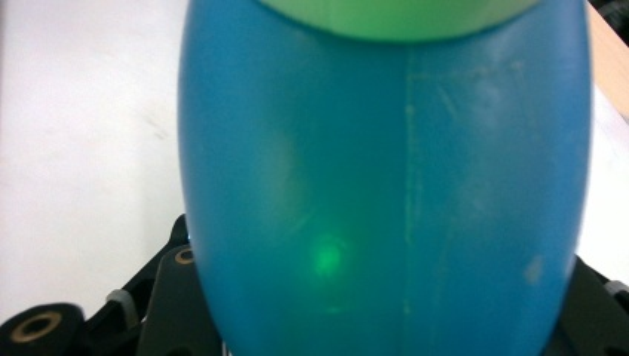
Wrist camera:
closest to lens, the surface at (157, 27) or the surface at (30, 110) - the surface at (30, 110)
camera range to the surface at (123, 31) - 293 mm
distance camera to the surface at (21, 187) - 233 mm
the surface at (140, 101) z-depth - 265 mm
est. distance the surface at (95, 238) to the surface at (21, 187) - 71 mm
